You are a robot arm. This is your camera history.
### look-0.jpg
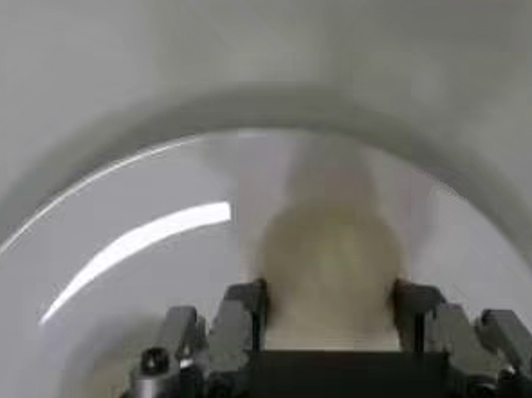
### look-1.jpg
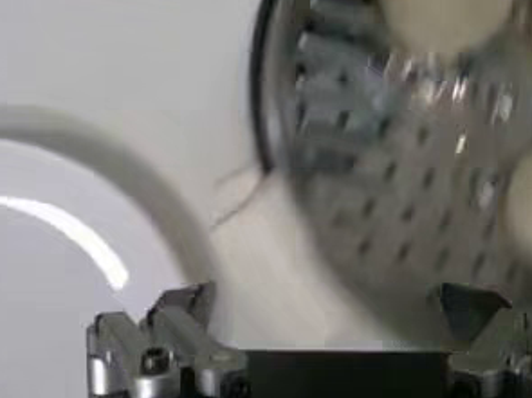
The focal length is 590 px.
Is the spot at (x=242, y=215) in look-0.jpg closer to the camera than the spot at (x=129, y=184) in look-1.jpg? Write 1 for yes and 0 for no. 1
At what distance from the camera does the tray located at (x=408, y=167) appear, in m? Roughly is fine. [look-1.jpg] 0.33 m.
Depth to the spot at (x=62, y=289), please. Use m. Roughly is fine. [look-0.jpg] 0.30 m.
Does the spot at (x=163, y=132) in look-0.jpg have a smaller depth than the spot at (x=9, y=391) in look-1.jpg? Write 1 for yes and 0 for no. 1
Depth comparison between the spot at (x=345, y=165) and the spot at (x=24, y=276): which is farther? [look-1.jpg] The spot at (x=24, y=276).
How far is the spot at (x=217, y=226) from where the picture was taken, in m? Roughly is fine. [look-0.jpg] 0.30 m.
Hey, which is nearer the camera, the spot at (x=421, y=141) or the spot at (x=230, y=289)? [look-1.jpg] The spot at (x=421, y=141).
